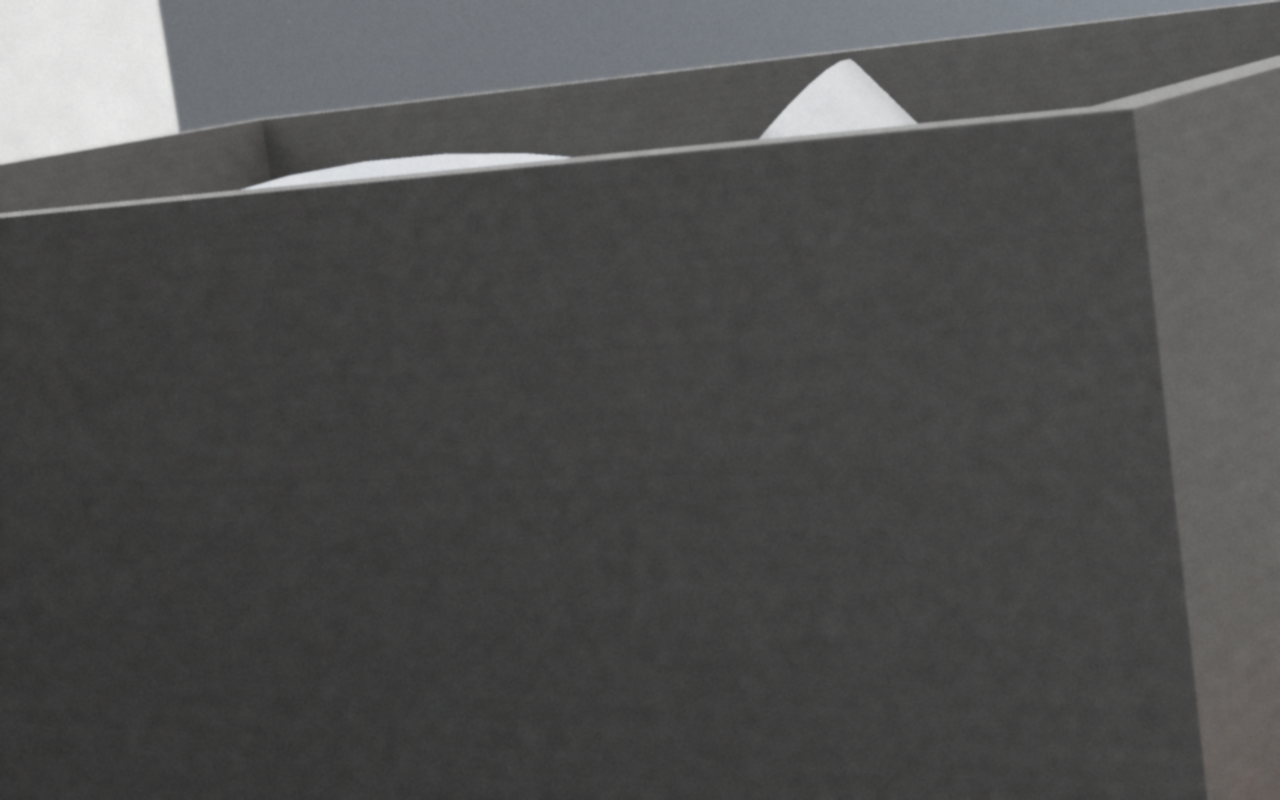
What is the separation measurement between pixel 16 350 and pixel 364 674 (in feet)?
0.266

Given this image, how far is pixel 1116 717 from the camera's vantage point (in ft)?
1.112

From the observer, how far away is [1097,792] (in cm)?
34.2

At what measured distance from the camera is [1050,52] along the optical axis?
25.17 inches

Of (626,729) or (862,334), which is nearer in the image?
(862,334)

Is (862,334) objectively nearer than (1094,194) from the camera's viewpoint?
No

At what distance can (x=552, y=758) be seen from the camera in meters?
0.390

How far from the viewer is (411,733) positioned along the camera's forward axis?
40.3cm

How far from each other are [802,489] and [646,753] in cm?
4.9

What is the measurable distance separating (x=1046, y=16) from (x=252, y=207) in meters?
0.835

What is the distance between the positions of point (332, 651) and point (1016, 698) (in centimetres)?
11.4

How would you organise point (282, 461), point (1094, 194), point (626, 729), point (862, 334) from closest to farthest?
point (1094, 194) → point (862, 334) → point (626, 729) → point (282, 461)

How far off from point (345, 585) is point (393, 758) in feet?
0.089

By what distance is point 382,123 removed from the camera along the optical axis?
2.468ft

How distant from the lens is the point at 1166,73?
0.625 metres

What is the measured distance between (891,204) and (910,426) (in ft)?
0.095

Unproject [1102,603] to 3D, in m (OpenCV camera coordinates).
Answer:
(0.058, 0.025, 0.337)

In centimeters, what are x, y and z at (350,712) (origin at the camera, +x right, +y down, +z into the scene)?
(-4.4, 4.8, 40.9)

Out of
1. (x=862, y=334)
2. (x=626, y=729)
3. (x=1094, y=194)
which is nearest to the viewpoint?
(x=1094, y=194)

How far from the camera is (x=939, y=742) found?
354mm

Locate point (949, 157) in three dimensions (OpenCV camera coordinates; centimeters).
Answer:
(3.9, -3.0, 33.6)

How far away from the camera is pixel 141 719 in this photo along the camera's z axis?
17.09 inches

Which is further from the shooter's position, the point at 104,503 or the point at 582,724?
the point at 104,503
